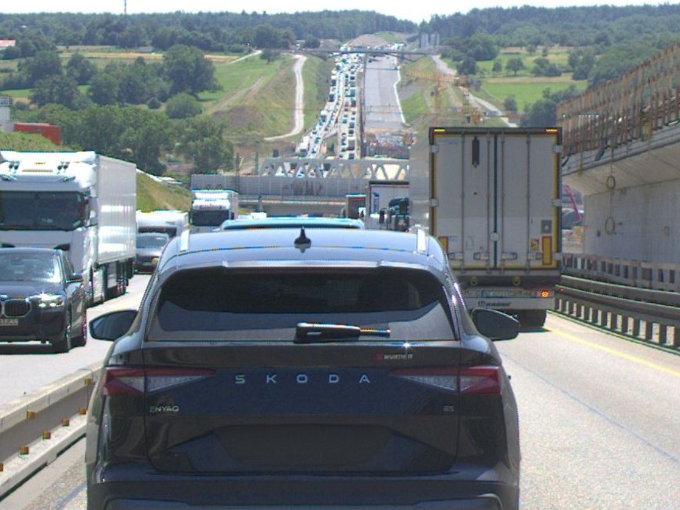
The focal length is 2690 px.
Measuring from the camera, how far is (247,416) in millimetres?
10320

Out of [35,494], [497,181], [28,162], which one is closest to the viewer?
[35,494]

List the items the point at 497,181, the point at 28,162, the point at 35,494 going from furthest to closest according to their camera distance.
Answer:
1. the point at 28,162
2. the point at 497,181
3. the point at 35,494

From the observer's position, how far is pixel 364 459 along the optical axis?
34.1 ft

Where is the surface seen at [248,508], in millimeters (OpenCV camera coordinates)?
(-348, 965, 10283)

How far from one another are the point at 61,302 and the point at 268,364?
30.8 meters

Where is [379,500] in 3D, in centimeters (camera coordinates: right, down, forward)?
(15, 94, 1036)

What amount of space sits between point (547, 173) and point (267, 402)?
42424 mm

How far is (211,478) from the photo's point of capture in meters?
10.3

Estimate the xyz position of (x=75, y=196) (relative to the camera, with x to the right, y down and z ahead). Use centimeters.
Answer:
(-697, -154, 7083)

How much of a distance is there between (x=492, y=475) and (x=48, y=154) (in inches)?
2388

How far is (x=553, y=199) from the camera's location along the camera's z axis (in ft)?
172

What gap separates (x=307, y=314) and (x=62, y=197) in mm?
60199

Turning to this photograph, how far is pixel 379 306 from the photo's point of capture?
10509mm

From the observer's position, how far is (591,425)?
2356 cm

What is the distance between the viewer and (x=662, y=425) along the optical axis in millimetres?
23508

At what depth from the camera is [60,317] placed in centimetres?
4077

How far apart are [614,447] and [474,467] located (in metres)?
10.3

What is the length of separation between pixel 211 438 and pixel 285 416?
0.97ft

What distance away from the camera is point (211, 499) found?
10359 millimetres

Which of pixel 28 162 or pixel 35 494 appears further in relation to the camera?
pixel 28 162
